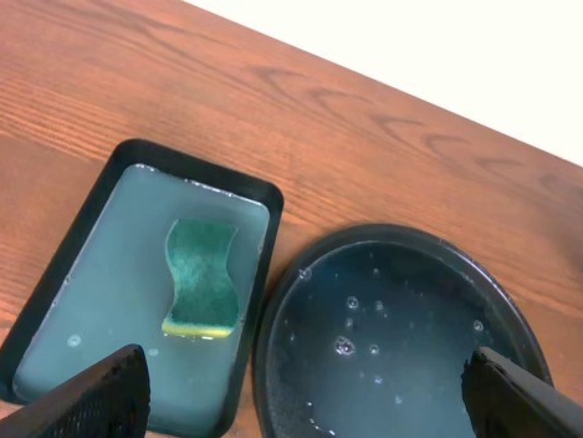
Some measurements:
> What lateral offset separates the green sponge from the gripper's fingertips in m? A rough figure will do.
left: 0.10 metres
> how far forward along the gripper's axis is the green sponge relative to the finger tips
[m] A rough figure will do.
0.26 metres
